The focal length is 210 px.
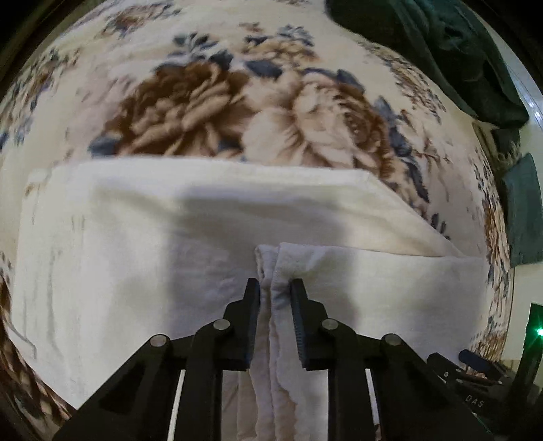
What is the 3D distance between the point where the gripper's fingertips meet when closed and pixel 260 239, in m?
0.029

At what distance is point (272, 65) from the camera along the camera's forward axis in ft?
0.615

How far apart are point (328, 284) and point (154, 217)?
4.99 inches

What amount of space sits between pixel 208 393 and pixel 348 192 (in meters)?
0.150

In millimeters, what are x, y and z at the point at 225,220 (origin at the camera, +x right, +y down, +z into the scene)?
(-30, -5, 131)

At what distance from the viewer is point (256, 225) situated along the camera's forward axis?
13.5 cm

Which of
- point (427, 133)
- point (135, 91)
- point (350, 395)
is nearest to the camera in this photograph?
point (350, 395)

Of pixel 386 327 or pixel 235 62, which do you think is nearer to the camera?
pixel 386 327

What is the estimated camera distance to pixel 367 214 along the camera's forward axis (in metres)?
0.152

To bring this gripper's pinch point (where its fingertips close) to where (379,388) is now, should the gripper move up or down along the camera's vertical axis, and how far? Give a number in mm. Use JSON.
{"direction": "down", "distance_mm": 24}

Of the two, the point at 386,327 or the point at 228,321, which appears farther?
the point at 386,327

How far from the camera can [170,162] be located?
5.04 inches

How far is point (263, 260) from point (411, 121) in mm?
281

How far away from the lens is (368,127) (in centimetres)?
19.2

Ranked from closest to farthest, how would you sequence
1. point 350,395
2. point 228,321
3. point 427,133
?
point 350,395 < point 228,321 < point 427,133

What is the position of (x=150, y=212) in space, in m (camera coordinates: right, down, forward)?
(-0.082, -0.011, 0.123)

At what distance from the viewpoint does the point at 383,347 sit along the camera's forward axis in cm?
6.3

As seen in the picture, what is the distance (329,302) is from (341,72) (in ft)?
0.917

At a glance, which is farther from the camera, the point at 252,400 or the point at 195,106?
the point at 195,106

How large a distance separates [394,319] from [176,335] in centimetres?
16.5

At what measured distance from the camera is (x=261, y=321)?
0.128m

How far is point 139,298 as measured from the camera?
0.112m

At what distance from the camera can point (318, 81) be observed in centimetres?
19.5

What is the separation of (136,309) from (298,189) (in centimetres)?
14.1

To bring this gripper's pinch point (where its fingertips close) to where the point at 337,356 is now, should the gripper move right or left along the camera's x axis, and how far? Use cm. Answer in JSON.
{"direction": "right", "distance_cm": 2.2}

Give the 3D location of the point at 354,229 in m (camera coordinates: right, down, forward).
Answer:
(0.062, 0.001, 0.148)

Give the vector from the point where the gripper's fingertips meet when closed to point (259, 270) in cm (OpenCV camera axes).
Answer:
(-0.8, -0.8, 0.2)
